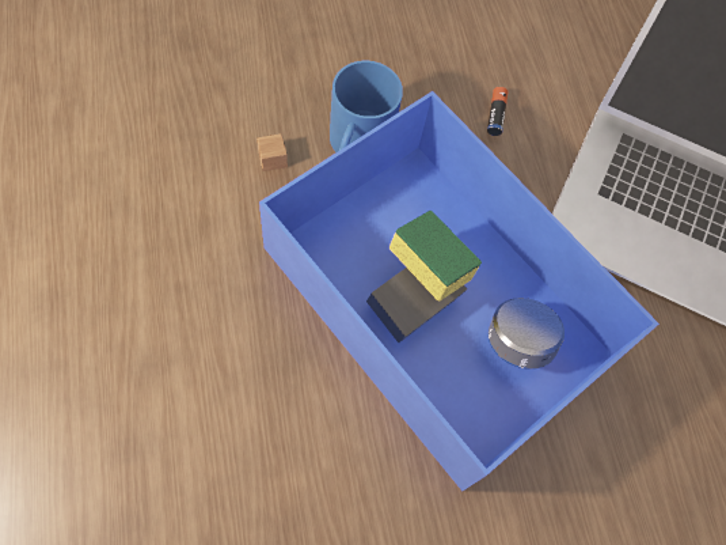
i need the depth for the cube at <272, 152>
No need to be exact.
~96 centimetres

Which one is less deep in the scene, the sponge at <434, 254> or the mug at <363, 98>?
the sponge

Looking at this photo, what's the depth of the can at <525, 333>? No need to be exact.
~86 centimetres

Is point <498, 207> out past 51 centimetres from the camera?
yep

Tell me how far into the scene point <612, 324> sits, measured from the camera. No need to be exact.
~88 centimetres

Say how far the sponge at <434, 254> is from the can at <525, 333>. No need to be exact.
~14 centimetres

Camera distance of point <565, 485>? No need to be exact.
~86 centimetres

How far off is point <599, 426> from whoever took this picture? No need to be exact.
~89 centimetres

